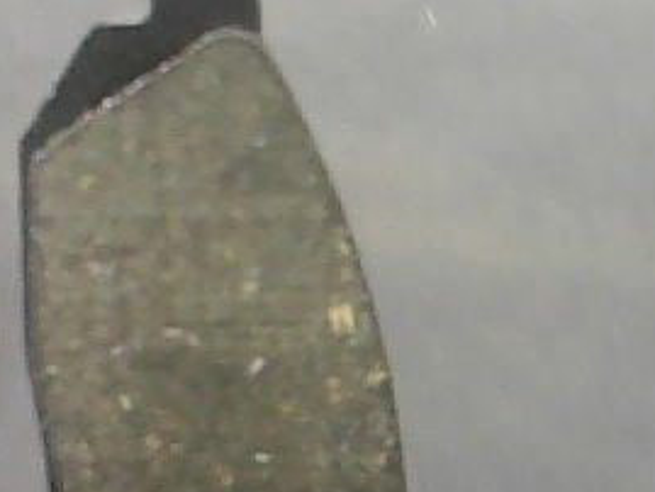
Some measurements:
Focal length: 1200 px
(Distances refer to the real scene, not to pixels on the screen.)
If I drew a straight line from pixel 200,434 to pixel 619,356, how long would it be? Round it. Answer in a sentence.
The straight-line distance between pixel 200,434 and pixel 619,356 is 37 cm.
What's the z-distance of pixel 485,320 from the camera? Round it. Answer in a sentence.
The depth of pixel 485,320 is 47 cm.
i need the depth for pixel 303,356
Round it. Answer in a sentence.
From the look of it, pixel 303,356 is 12 cm from the camera.
When you look at this photo, can you tell me which of the two, pixel 383,10 or pixel 393,454, is positioned farther away from the camera that took it? Answer in a sentence.
In this photo, of pixel 383,10 and pixel 393,454, the more distant one is pixel 383,10.
